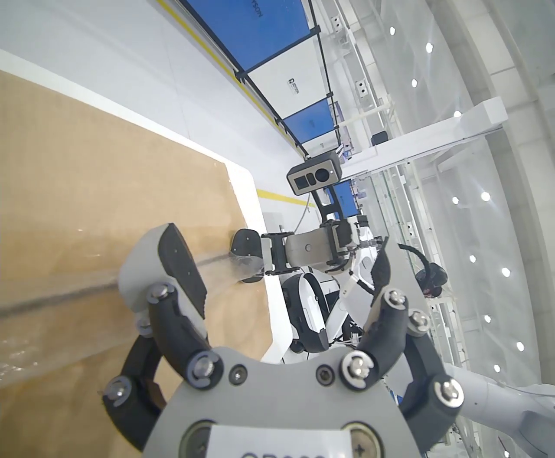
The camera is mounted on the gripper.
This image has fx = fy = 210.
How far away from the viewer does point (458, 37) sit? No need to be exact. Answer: around 3.52 metres
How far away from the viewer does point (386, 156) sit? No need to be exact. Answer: around 5.10 metres
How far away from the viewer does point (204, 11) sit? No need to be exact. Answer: around 1.80 metres
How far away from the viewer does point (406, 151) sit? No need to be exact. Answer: around 4.86 metres
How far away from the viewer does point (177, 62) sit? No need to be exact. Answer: around 1.59 metres
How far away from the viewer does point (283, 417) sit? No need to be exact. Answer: around 0.05 metres
